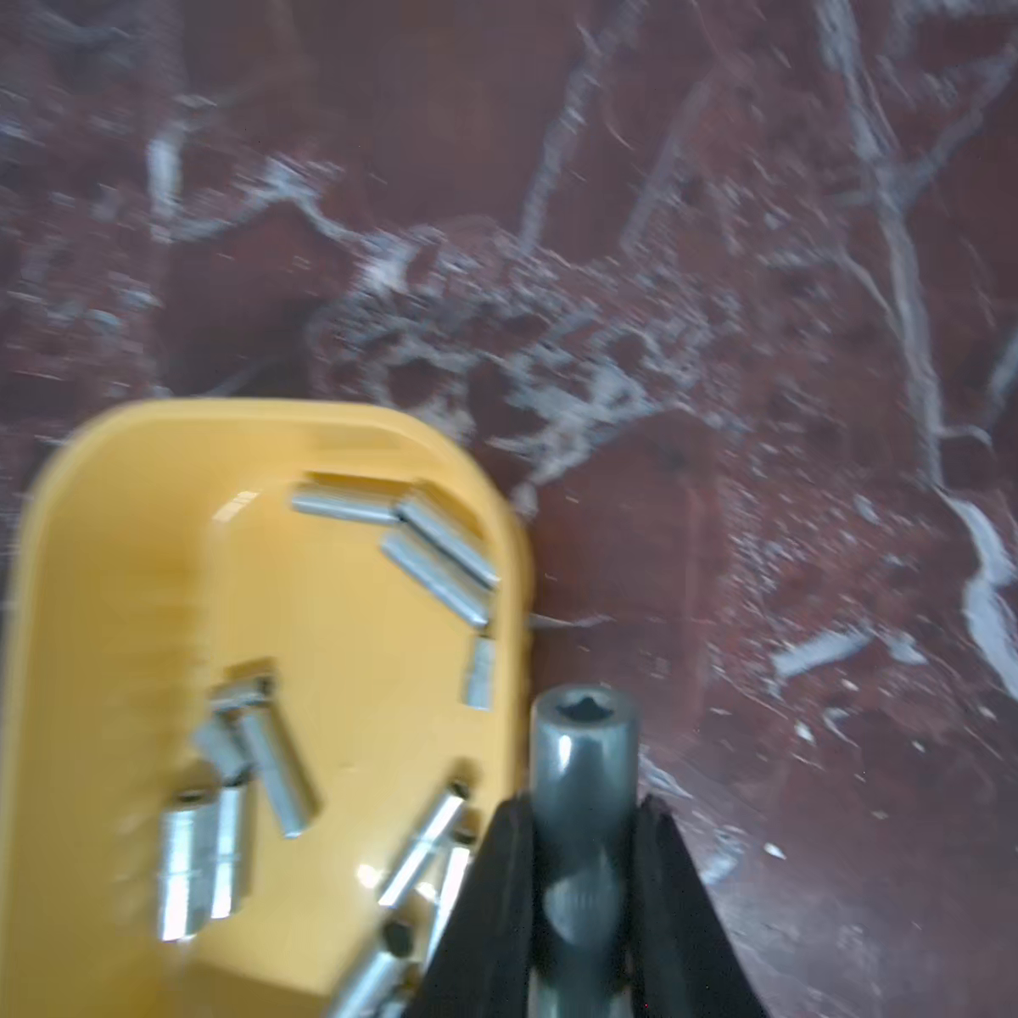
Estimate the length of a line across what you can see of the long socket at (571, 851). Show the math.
Physical size ~ 1.4 cm
Opposite edges: (536, 851), (628, 853)
Apparent size = sqrt((628 - 536)**2 + (853 - 851)**2) = 92 px
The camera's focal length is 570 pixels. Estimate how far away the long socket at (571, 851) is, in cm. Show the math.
Depth = focal length * physical size / apparent size = 570 * 1.4 / 92 = 8.7 cm
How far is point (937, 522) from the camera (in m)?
0.199
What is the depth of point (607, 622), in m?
0.216
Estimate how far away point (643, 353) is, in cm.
21.9
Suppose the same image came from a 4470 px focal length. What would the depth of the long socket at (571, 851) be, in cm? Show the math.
Depth = focal length * physical size / apparent size = 4470 * 1.4 / 92 = 68.0 cm
